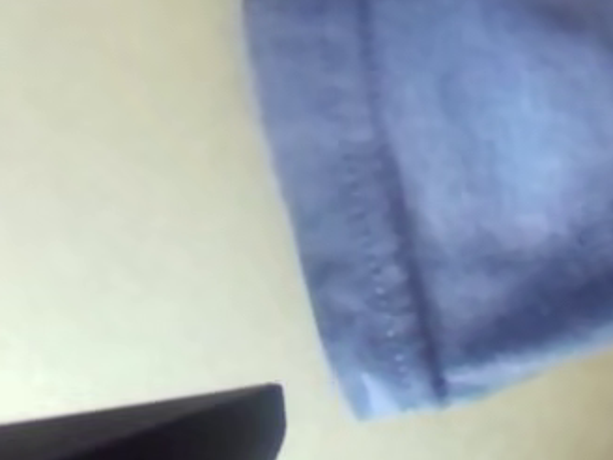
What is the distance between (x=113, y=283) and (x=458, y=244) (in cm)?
7.8

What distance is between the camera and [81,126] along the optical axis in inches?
5.32

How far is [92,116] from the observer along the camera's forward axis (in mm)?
134

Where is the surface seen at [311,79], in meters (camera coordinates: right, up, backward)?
(0.000, 0.030, -0.129)

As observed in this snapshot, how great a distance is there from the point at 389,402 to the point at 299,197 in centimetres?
5.2

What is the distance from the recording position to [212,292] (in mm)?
143

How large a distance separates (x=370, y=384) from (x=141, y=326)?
0.180ft

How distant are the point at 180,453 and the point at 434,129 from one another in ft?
0.27

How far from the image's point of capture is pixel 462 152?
0.13 metres

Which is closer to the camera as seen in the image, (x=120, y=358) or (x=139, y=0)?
(x=139, y=0)

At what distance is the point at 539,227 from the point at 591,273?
0.70 inches

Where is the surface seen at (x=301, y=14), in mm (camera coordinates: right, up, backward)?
(-2, 43, -126)

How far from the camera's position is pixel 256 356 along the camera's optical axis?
14.7 cm

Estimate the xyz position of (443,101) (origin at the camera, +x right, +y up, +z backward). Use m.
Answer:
(0.027, 0.026, -0.127)

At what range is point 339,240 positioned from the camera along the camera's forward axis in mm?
137

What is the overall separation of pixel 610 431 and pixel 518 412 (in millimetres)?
27

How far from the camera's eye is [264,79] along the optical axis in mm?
130

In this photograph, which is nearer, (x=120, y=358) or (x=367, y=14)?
(x=367, y=14)

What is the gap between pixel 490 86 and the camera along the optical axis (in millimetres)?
124

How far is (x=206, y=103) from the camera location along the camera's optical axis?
5.21 inches
